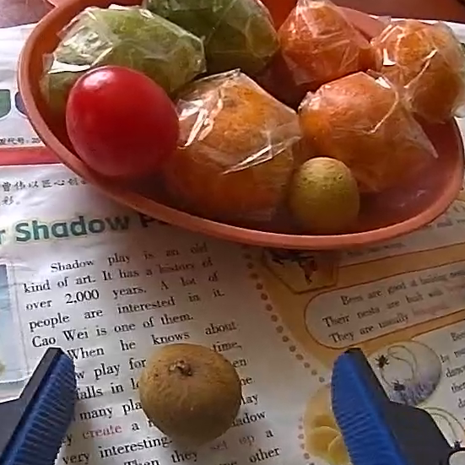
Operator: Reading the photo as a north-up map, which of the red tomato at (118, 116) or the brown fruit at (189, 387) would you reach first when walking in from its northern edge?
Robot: The red tomato.
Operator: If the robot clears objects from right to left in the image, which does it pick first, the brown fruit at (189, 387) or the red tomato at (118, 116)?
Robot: The brown fruit.
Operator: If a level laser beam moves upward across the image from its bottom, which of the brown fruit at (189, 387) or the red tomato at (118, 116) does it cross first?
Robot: The brown fruit.
